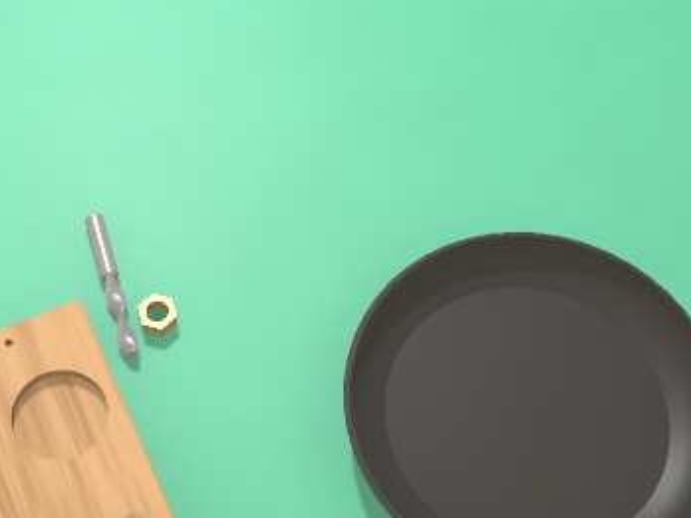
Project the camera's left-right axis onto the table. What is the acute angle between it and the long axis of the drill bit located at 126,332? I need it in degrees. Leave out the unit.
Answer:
72
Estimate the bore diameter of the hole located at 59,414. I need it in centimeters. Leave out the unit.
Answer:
5
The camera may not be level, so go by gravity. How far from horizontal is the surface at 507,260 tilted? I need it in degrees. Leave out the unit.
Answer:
37
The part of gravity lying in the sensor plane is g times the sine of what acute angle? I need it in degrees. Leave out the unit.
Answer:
29
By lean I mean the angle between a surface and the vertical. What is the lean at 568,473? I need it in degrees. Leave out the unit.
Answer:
90
